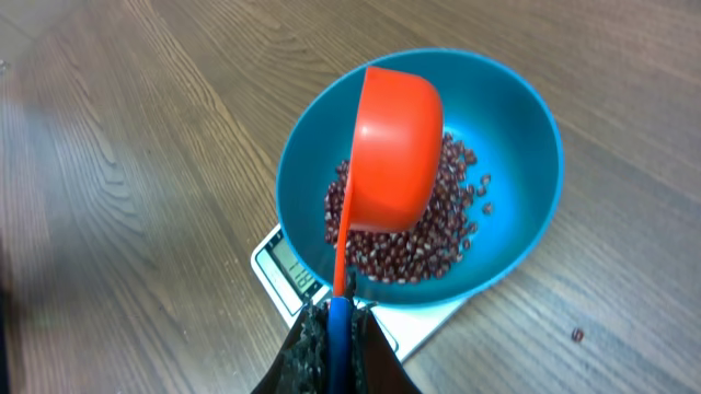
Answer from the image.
Does the camera see point (x=302, y=352) at a greater distance than point (x=67, y=374)? Answer yes or no. No.
Let me know the depth of point (x=76, y=240). In cm, please. Approx. 43.5 cm.
Estimate the distance from the camera to point (x=483, y=38). In cm, please. Approx. 34.9 cm.
How far is point (x=76, y=240) to point (x=302, y=352)? In cm, please. Approx. 49.4 cm.
